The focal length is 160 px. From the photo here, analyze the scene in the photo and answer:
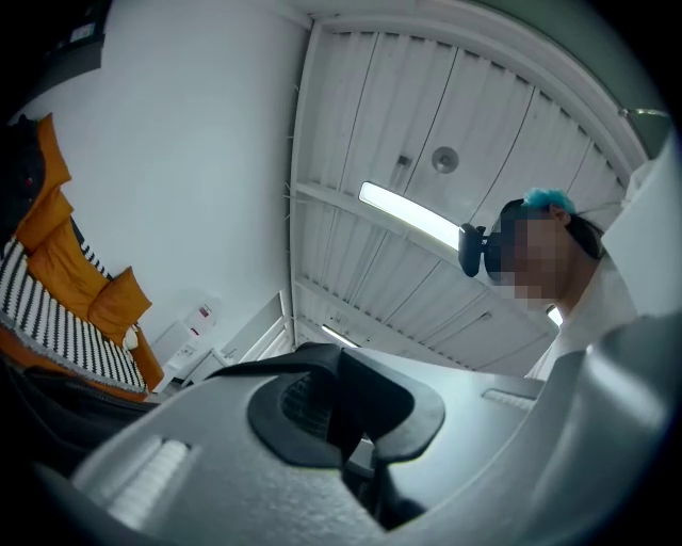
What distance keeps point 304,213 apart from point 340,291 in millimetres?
1616

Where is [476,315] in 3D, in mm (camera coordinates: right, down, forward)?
(2020, 666, 1909)

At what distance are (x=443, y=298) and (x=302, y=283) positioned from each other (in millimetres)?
2655

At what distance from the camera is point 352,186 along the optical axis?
1.822 metres

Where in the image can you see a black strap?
(277, 367)

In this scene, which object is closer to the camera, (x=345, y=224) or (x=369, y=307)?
(x=345, y=224)

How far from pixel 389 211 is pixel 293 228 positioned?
1.574m

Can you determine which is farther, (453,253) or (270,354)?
(270,354)

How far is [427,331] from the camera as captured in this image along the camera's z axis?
8.521 ft

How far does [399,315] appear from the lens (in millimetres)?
2726

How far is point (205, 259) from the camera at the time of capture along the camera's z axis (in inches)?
57.61

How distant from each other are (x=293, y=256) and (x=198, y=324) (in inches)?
72.49

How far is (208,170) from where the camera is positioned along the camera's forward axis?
104.6cm

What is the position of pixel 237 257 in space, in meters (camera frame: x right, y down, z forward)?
(-1.350, -0.165, 1.904)

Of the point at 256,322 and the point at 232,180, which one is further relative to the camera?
the point at 256,322

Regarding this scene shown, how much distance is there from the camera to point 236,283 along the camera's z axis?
6.857ft

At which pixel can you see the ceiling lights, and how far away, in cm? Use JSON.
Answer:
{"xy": [411, 213], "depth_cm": 131.9}

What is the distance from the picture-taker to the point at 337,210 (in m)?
2.116

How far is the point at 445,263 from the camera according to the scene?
178.1 centimetres
